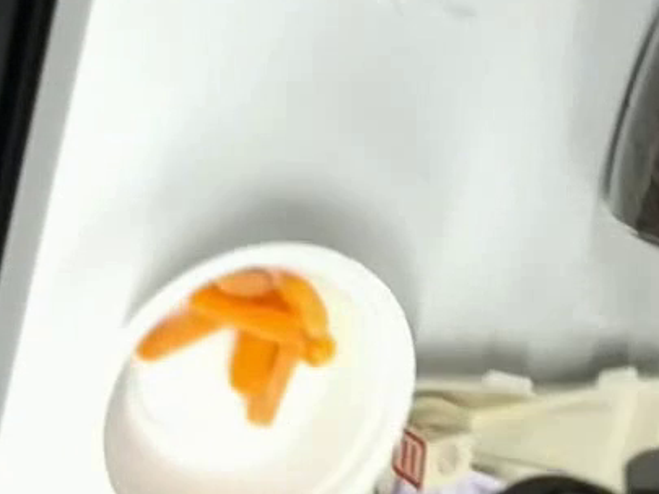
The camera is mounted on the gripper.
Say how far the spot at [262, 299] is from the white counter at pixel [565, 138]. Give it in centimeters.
19.2 cm
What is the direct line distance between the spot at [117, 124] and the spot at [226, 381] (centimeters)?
12.0 cm
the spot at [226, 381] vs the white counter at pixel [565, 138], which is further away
the white counter at pixel [565, 138]
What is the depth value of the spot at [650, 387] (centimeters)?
68.4 cm
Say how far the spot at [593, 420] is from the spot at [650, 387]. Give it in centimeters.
4.0 cm
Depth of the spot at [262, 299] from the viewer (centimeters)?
50.8 cm
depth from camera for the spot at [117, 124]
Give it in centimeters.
46.9 cm
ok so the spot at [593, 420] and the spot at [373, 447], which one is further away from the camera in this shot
the spot at [593, 420]
